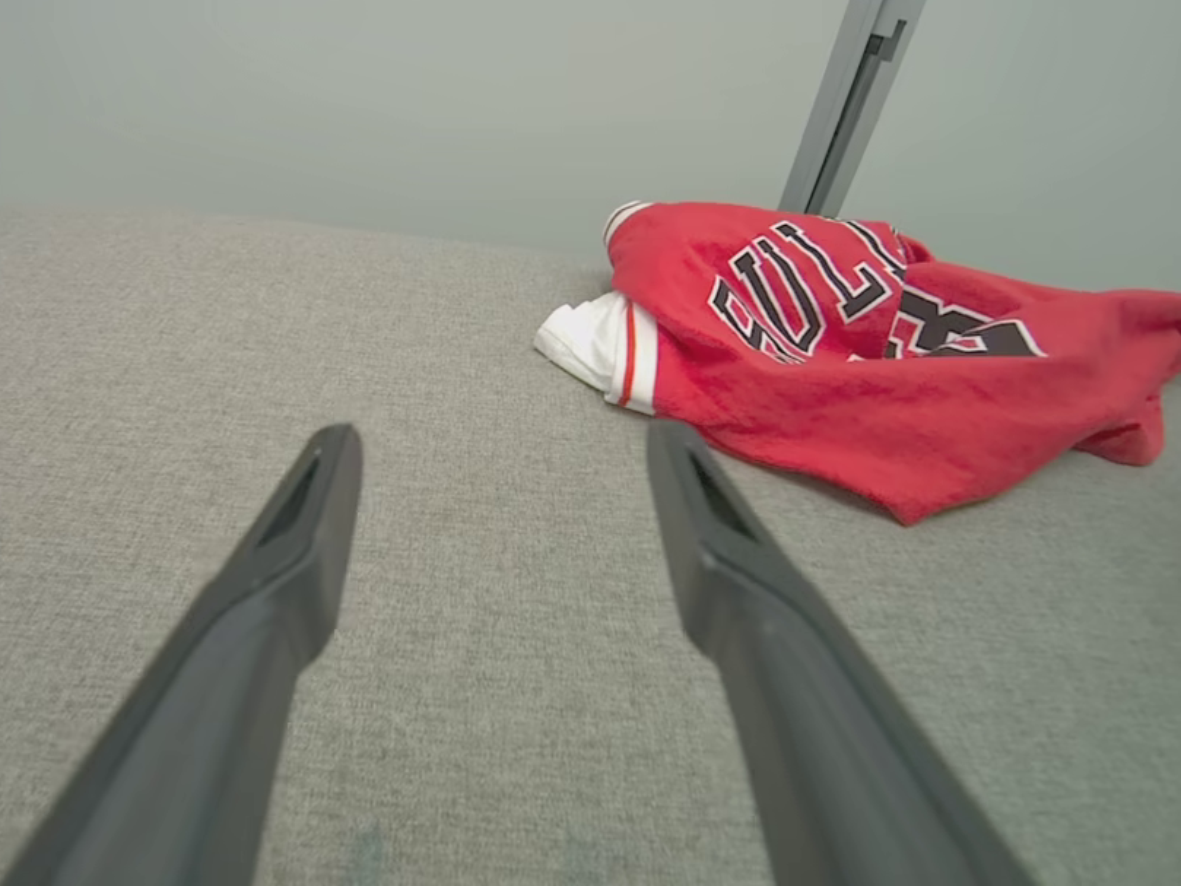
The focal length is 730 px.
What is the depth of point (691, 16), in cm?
63.0
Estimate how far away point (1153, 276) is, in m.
0.76
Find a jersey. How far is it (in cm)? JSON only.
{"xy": [881, 370], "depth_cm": 27.1}
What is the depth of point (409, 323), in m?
0.33
